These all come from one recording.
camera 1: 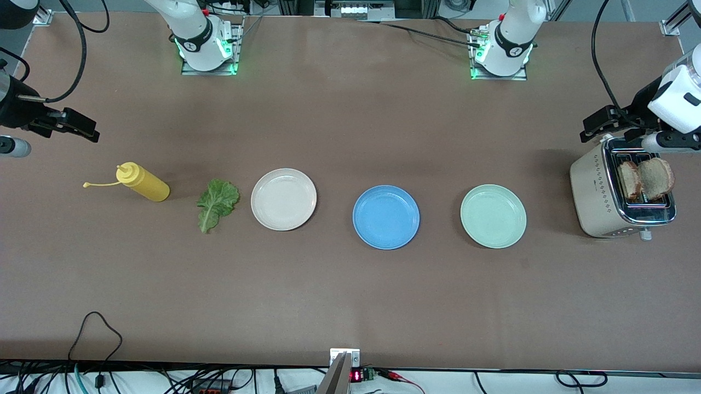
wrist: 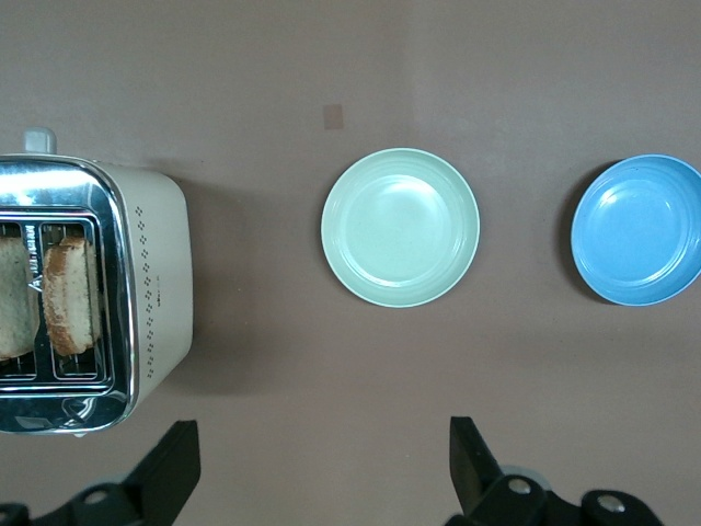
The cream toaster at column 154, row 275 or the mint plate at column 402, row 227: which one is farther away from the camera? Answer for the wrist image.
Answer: the mint plate
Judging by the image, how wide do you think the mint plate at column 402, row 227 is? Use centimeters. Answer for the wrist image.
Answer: 20.2 cm
